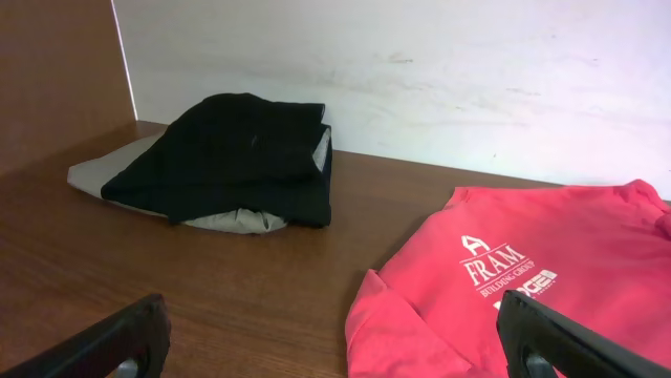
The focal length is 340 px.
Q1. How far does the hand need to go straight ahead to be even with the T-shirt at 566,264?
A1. About 24.5 cm.

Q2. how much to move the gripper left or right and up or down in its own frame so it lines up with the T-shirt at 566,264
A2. It's 26.8 cm to the right and 17.9 cm down in the gripper's frame.

